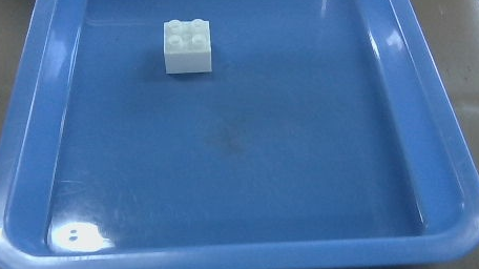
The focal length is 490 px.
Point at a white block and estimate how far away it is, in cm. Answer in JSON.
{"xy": [187, 44], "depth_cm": 33.6}
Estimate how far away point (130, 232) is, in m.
0.273
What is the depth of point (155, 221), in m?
0.278
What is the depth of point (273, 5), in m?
0.392
